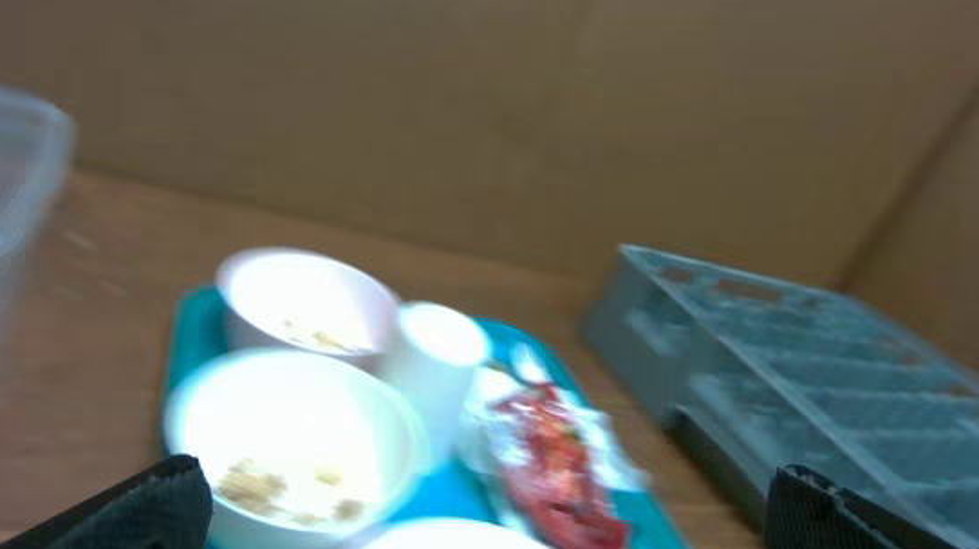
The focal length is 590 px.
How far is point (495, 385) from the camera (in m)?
0.422
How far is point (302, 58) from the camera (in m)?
0.525
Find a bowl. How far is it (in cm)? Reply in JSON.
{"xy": [273, 405], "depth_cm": 31.3}
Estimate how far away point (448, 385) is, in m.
0.333
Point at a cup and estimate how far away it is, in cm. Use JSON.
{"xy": [441, 347], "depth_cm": 33.3}
